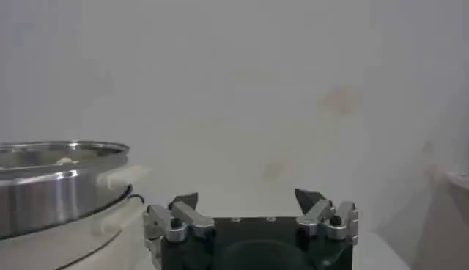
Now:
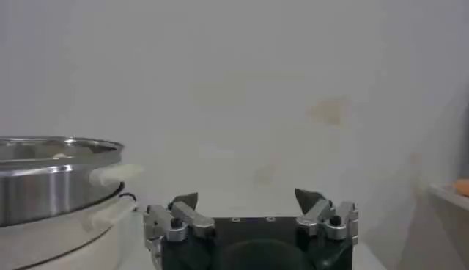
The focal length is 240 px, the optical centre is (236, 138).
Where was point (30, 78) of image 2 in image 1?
[30, 83]
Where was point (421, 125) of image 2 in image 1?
[434, 112]
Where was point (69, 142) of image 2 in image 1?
[73, 146]
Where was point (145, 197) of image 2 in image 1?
[152, 197]
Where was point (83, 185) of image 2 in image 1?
[90, 190]
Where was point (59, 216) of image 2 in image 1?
[67, 224]
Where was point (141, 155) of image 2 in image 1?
[147, 155]
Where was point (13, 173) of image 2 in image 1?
[18, 181]
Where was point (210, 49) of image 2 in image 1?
[212, 43]
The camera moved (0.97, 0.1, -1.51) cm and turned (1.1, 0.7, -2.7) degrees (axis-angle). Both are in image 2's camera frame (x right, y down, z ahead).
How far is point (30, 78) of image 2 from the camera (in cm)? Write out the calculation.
Match in image 1: (30, 83)
Lens distortion: small
Without the rotation = (30, 83) rotated by (-1.1, -0.7, 2.7) degrees = (29, 78)
Shift in x = 29 - 30 = -1 px, too small to triangulate
Depth by eye ~ 69.2 cm
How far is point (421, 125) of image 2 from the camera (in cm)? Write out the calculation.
Match in image 1: (434, 112)
Lens distortion: small
Without the rotation = (434, 112) rotated by (-1.1, -0.7, 2.7) degrees = (430, 126)
Shift in x = 430 - 421 = 9 px, too small to triangulate
Depth by eye ~ 59.8 cm
